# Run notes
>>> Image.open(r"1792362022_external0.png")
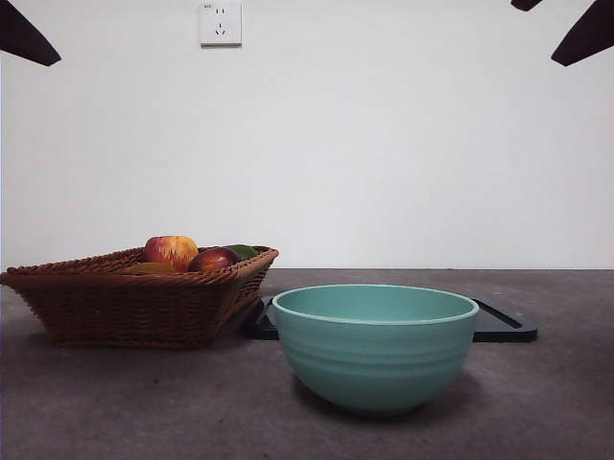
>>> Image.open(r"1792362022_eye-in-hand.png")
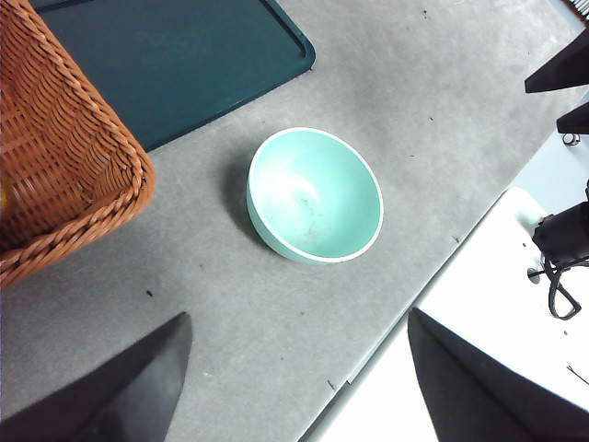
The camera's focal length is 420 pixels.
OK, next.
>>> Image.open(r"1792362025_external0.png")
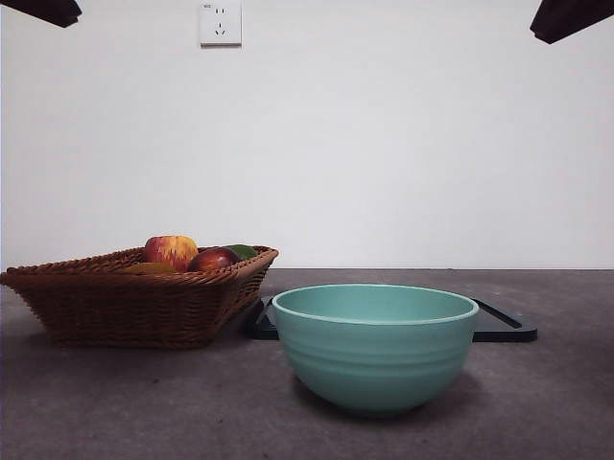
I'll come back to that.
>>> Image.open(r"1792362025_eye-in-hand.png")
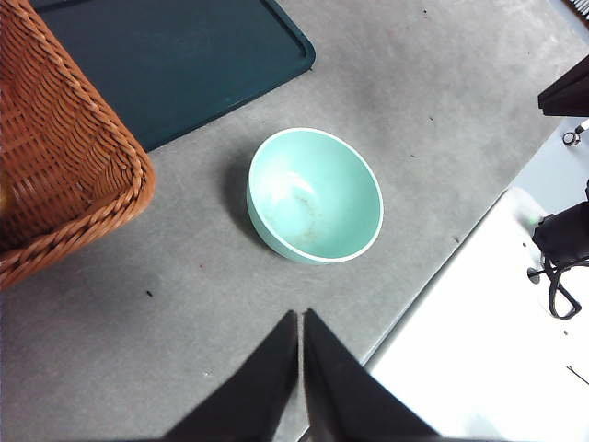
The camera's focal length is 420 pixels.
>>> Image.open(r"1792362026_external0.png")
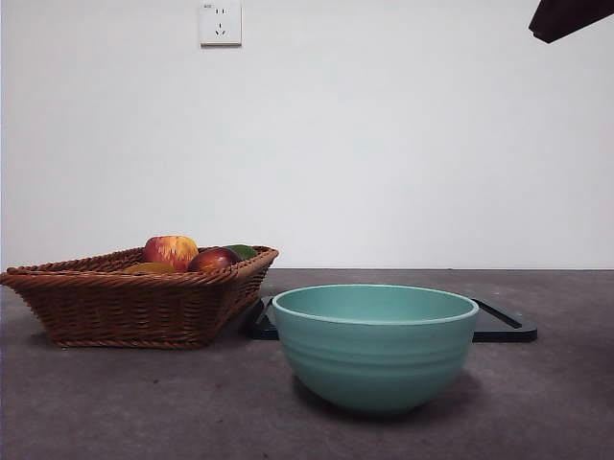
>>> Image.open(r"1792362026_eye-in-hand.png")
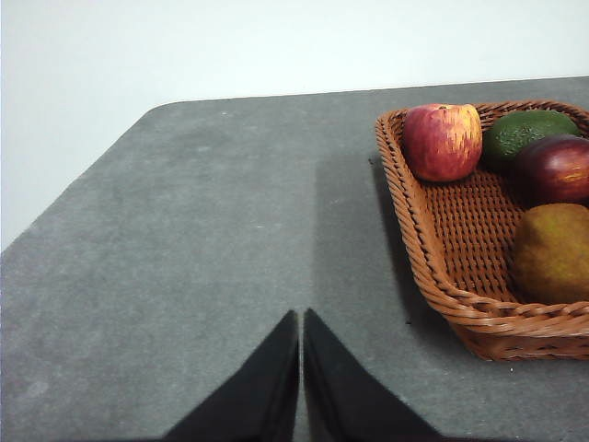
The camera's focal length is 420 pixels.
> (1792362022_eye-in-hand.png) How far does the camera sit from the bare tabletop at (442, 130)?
About 52.2 cm
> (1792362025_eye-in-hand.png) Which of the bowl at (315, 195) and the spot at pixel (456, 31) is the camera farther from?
The spot at pixel (456, 31)
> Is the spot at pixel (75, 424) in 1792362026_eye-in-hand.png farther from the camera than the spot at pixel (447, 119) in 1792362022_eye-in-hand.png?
No
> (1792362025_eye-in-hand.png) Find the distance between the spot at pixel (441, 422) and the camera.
About 36.2 cm
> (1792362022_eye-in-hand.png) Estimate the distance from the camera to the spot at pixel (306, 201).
About 39.9 cm
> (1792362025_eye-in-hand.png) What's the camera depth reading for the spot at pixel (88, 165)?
About 29.7 cm
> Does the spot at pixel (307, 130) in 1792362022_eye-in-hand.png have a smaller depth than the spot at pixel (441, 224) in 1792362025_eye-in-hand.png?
Yes
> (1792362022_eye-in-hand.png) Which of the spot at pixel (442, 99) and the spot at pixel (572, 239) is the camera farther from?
The spot at pixel (442, 99)
